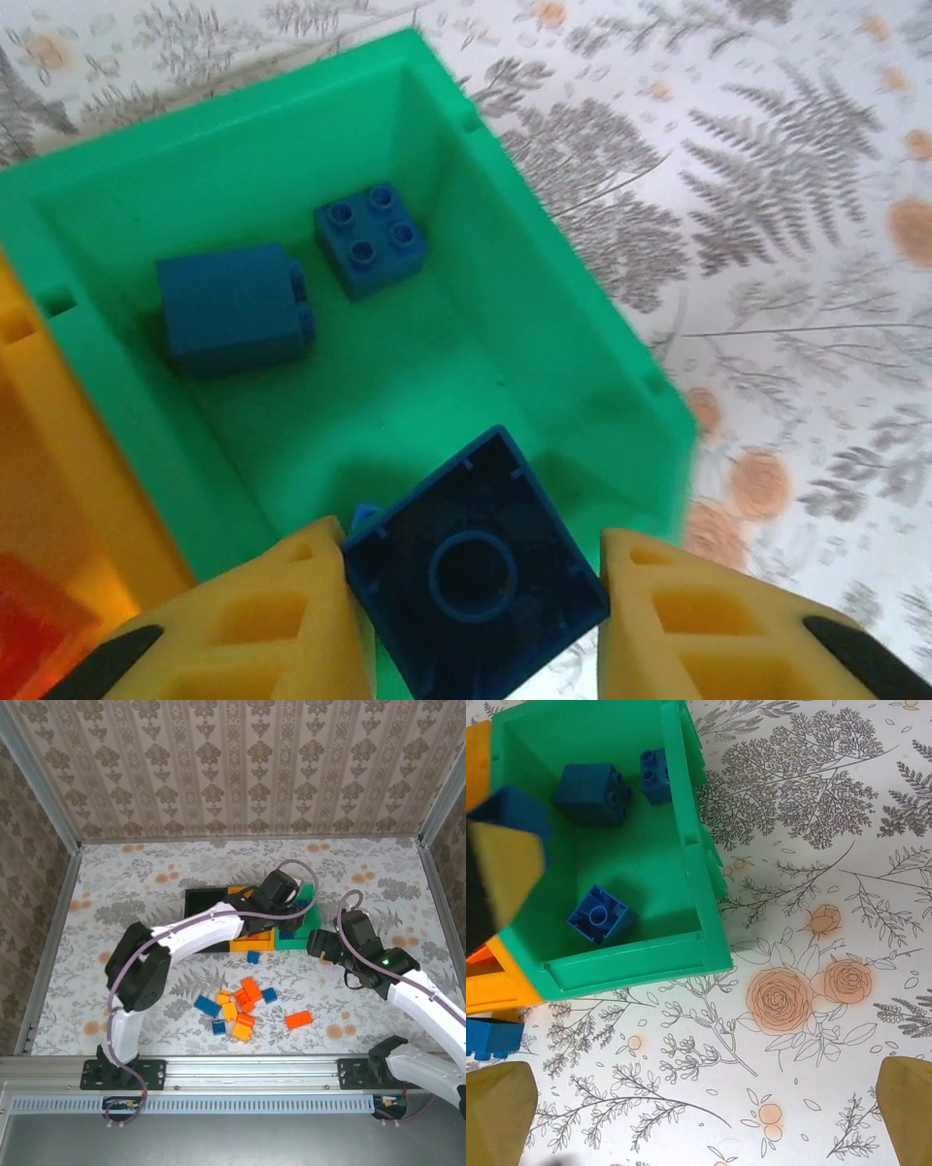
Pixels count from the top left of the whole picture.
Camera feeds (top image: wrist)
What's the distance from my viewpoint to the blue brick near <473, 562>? 0.082 metres
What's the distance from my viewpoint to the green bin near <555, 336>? 0.171 metres
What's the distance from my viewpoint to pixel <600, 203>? 0.257 metres
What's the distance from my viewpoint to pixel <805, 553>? 0.235 metres
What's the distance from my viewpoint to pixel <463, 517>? 0.082 metres
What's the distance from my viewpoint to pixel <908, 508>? 0.252 metres
